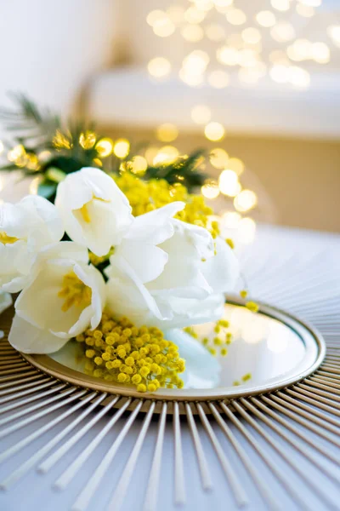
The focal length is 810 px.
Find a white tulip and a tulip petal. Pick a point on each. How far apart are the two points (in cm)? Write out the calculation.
White tulip: at (170, 272), depth ~ 45.6 cm
Tulip petal: at (33, 338), depth ~ 45.7 cm
Offset in the image plane ~ 8.5 cm
Depth offset = 45.7 - 45.6 = 0.1 cm
Straight-line distance = sqrt(offset in the image plane**2 + depth offset**2) = sqrt(8.5**2 + 0.1**2) = 8.5 cm
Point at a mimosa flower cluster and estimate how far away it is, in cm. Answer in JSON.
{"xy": [132, 355], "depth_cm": 43.8}
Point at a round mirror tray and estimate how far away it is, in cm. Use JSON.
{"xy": [217, 376], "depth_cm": 46.4}
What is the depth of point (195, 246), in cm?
45.1
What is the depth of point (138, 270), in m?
0.447
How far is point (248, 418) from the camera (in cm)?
40.9
